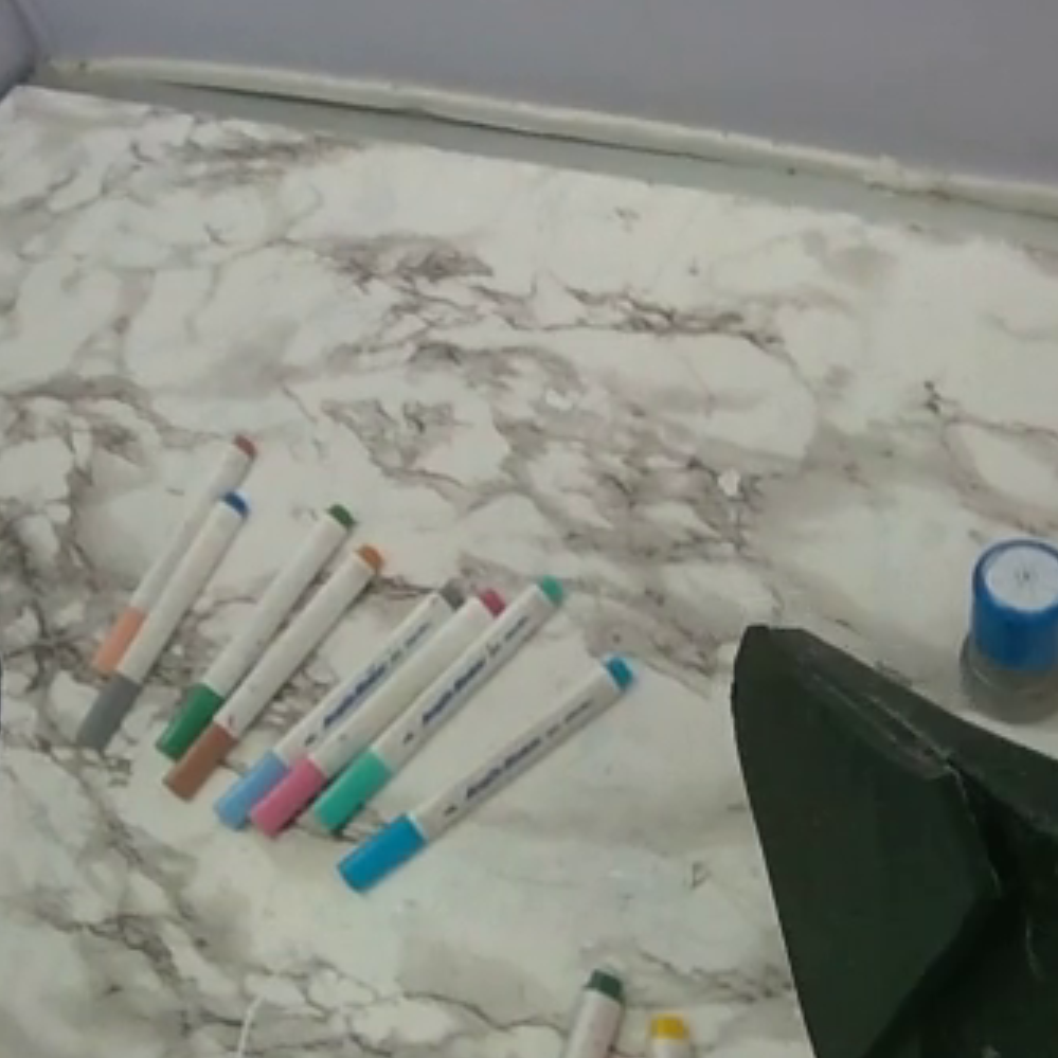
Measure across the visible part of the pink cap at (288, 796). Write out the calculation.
Physical size ~ 3.0 cm
Edges: (258, 827), (317, 769)
Size in pixels = sqrt((317 - 258)**2 + (827 - 769)**2) = 83 px
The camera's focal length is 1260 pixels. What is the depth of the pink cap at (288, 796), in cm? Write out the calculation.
Depth = focal length * physical size / size in pixels = 1260 * 3.0 / 83 = 45.5 cm
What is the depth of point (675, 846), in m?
0.41
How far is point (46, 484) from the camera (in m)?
0.61
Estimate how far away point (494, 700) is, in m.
0.46
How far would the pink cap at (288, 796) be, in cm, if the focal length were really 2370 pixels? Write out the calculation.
Depth = focal length * physical size / size in pixels = 2370 * 3.0 / 83 = 85.7 cm
